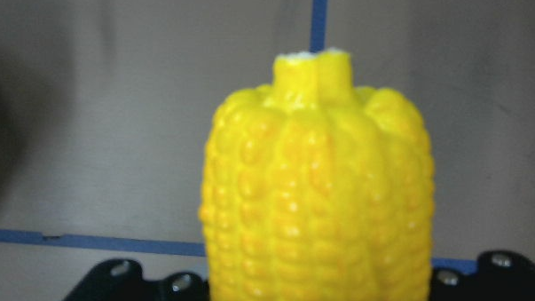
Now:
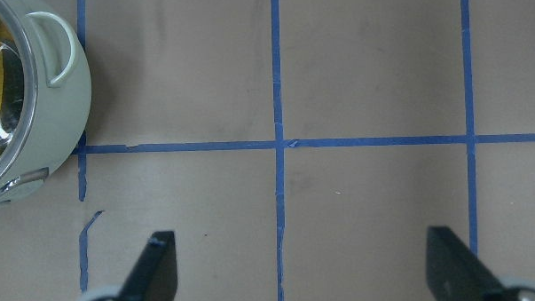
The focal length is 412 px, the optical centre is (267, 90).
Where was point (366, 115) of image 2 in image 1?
[461, 219]
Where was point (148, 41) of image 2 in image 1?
[83, 55]
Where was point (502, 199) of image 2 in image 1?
out of view
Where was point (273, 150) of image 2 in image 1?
hidden
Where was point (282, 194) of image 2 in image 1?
out of view
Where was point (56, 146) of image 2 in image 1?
out of view
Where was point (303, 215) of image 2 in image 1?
out of view
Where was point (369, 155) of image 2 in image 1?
hidden
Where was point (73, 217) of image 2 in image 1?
out of view
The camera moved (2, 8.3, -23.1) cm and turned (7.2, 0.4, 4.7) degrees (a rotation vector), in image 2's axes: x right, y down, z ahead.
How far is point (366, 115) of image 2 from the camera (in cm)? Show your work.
Same point in image 1: (461, 219)
Lens distortion: small
Corrected for the turn = (461, 219) rotated by (-7.2, -0.4, -4.7) degrees = (479, 261)
Disparity in y = 261 - 115 = 146 px
Pixels from centre = 261 - 90 = 171 px
Depth = (focal length * move down - pixels from centre * move ahead) / disparity = (412 * 8.3 - 171 * (-23.1)) / 146 = (3419.6 - (-3950.1)) / 146 = 7369.7 / 146 = 50.5 cm
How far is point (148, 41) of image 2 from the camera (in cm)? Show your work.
Same point in image 1: (83, 55)
Lens distortion: small
Corrected for the turn = (83, 55) rotated by (-7.2, -0.4, -4.7) degrees = (79, 122)
Disparity in y = 122 - 41 = 81 px
Pixels from centre = 122 - 90 = 32 px
Depth = (focal length * move down - pixels from centre * move ahead) / disparity = (412 * 8.3 - 32 * (-23.1)) / 81 = (3419.6 - (-739.2)) / 81 = 4158.8 / 81 = 51.3 cm
